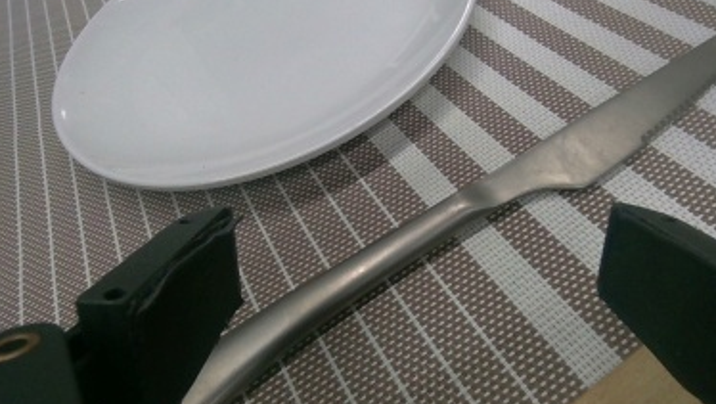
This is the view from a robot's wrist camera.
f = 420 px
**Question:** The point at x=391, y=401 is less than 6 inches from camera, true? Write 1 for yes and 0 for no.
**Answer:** 1

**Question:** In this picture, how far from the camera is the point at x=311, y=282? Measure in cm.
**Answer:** 12.7 centimeters

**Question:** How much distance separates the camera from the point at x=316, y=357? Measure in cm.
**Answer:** 11.9 centimeters

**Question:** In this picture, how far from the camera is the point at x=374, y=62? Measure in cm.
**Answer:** 17.3 centimeters

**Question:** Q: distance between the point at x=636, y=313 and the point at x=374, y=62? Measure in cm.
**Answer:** 13.3 centimeters

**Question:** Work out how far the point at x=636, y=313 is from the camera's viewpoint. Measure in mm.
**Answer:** 77 millimeters

